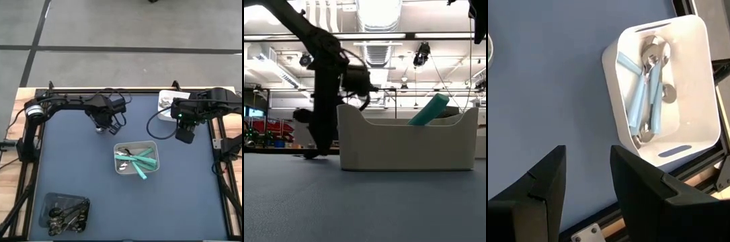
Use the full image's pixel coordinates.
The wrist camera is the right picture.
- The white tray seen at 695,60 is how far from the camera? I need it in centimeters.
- 36.1 centimeters.
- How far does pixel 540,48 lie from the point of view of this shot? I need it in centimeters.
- 32.4 centimeters.
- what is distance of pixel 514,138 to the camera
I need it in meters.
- 0.322 meters.
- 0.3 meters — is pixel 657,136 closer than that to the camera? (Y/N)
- N.
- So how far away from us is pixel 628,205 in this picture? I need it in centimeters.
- 8.6 centimeters.
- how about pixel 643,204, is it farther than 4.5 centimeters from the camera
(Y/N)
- Y.
